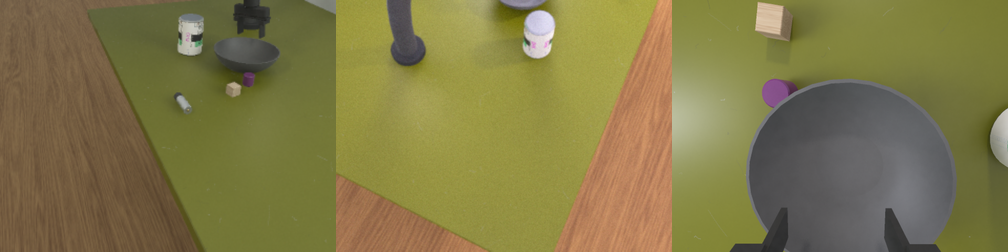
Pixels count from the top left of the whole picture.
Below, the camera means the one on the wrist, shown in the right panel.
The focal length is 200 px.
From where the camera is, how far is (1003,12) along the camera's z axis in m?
0.186

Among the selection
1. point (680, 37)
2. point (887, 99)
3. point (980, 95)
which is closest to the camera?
point (887, 99)

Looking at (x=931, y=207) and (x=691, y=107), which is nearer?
(x=931, y=207)

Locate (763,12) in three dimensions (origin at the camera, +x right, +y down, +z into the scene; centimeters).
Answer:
(-7.2, -10.7, 18.4)

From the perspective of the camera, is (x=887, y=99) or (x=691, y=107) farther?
(x=691, y=107)

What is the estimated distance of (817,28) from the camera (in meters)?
0.206

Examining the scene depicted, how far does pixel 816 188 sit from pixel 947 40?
0.211m

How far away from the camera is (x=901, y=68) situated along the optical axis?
0.670 feet

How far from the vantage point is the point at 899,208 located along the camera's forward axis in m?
0.210

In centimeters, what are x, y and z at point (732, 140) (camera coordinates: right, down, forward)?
(-13.0, 1.8, 23.9)

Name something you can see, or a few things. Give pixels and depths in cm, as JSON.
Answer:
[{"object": "block", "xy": [773, 21], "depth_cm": 18.5}, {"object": "cylinder", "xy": [777, 90], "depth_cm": 19.1}, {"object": "bowl", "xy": [850, 168], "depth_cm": 22.5}]

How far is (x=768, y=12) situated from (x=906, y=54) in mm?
139

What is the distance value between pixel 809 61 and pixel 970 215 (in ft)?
0.818

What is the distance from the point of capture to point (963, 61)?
197 millimetres

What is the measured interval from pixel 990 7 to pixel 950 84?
0.253 feet

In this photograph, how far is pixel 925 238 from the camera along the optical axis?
0.180 meters

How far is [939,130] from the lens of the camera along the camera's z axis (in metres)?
0.158

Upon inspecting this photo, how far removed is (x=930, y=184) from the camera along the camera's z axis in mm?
189
